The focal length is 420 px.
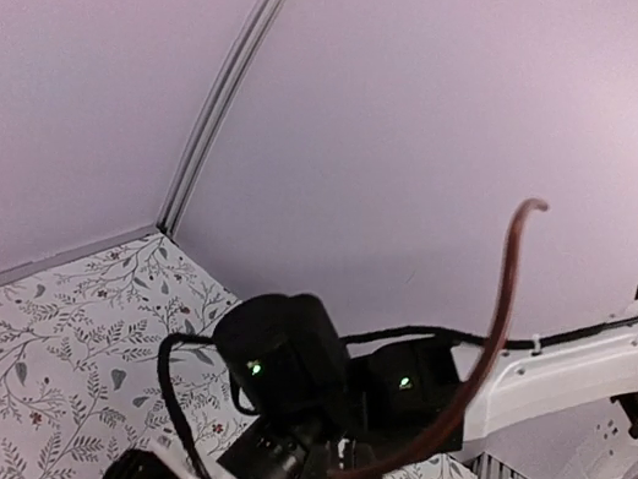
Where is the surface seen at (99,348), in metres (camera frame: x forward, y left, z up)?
(0.459, 0.273, -0.133)

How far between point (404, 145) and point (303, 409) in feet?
1.44

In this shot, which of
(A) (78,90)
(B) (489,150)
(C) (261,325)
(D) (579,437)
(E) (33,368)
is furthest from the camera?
(D) (579,437)

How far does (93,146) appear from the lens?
51.1 cm

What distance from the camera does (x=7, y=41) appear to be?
0.998ft

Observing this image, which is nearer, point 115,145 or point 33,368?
point 33,368

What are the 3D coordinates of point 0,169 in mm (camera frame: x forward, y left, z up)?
(389, 374, 83)

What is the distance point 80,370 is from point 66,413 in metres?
0.06

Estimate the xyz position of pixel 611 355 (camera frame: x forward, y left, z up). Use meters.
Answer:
(0.231, -0.201, -0.080)

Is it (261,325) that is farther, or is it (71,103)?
(71,103)

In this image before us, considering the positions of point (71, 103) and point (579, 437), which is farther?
point (579, 437)

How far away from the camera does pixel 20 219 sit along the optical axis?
0.46 meters

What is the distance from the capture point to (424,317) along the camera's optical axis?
2.074ft

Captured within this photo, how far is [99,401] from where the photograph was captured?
0.40m

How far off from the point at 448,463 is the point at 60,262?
67.9cm

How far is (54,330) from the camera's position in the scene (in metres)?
0.44

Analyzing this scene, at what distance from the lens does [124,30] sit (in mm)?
427

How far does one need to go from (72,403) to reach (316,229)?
1.441 feet

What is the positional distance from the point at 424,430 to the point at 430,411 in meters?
0.01

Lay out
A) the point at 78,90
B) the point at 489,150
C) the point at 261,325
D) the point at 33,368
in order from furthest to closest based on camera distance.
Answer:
the point at 489,150, the point at 78,90, the point at 33,368, the point at 261,325

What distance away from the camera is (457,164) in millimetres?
565

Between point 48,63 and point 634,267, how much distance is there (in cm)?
80.4

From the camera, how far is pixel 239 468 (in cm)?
23.5
